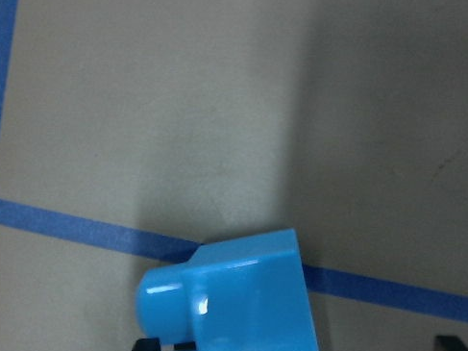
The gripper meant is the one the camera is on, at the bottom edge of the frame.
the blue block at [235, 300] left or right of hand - Left.
